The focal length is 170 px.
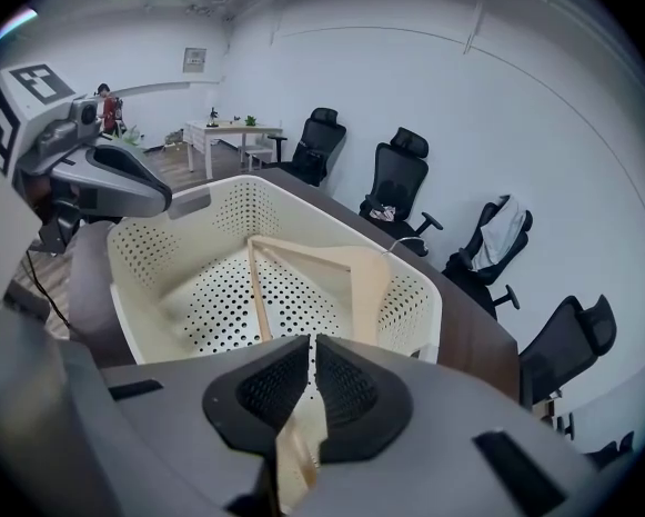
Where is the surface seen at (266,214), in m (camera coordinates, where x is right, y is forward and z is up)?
(-0.104, 0.299, 0.083)

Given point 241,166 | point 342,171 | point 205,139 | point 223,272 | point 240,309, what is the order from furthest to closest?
point 241,166, point 342,171, point 205,139, point 223,272, point 240,309

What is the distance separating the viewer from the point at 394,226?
52.18 inches

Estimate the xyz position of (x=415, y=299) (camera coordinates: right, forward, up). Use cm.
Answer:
(12.7, 21.2, -5.6)

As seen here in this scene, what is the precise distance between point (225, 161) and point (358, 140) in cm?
233.2

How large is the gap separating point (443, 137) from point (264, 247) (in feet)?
5.373

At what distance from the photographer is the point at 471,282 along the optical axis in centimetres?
114.2

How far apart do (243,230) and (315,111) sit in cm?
188.6

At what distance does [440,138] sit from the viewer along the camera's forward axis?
41.38 inches

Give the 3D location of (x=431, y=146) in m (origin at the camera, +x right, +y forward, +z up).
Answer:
(0.931, 1.129, 0.941)

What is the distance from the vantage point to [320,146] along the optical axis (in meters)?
1.609

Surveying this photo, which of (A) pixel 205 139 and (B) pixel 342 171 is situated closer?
(A) pixel 205 139

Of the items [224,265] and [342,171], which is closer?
[224,265]

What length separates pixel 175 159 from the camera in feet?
7.392

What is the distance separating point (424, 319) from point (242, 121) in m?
2.735

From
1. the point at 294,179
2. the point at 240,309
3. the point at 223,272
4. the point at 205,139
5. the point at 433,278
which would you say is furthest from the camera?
the point at 205,139

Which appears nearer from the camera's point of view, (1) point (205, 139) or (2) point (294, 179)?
(2) point (294, 179)

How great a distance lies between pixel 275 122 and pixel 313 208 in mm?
2693

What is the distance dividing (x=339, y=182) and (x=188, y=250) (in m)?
1.920

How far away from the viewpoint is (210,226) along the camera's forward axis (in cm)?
25.5

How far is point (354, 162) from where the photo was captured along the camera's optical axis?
1653mm

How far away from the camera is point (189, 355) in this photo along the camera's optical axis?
0.580ft

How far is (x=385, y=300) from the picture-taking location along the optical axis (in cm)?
24.9
